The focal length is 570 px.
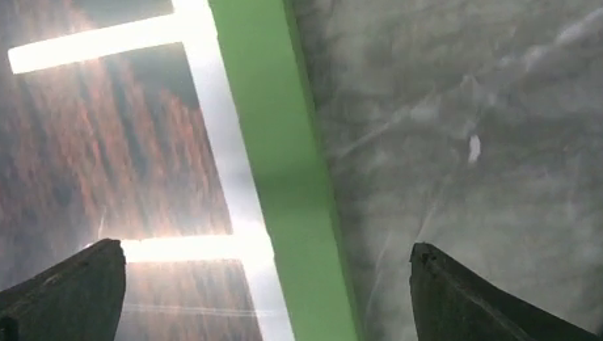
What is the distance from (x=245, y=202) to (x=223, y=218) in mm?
11

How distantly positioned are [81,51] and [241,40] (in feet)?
0.185

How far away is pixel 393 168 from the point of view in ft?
0.614

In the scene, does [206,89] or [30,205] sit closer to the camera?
[206,89]

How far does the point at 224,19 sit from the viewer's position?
0.178m

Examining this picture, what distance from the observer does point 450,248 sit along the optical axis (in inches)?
7.57

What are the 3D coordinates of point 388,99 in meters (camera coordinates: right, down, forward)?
(0.027, -0.022, 0.181)

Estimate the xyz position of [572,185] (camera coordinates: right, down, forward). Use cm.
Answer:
(8.5, 0.5, 18.1)

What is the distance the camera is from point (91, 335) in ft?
0.399

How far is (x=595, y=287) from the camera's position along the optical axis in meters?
0.189

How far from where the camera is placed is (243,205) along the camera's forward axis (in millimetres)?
197

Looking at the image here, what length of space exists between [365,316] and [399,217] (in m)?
0.040

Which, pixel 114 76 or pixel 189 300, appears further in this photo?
pixel 189 300

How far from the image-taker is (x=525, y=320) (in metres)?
0.092

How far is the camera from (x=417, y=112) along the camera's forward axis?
181 millimetres

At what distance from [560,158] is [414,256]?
66 mm

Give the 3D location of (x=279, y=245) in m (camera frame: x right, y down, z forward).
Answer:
(-0.008, 0.026, 0.198)

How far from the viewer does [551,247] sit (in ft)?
0.615

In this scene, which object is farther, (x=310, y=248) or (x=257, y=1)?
(x=310, y=248)

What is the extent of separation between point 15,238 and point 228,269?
0.084m

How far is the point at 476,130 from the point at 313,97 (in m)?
0.052
